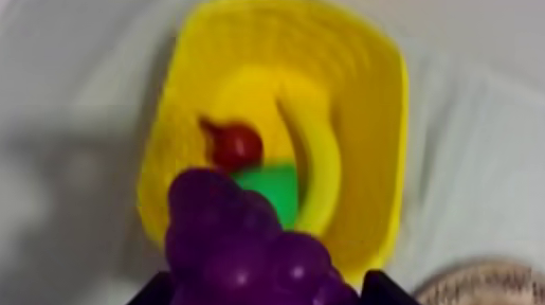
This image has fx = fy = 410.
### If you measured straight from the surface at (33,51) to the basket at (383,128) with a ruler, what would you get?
40.3 centimetres

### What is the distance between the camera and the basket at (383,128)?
35.0 centimetres

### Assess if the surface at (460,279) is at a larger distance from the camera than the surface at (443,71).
No

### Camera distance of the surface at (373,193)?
33.7 centimetres

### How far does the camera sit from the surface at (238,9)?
35.4 centimetres

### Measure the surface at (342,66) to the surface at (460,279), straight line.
26.9 centimetres

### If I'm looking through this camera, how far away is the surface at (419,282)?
40.8 centimetres

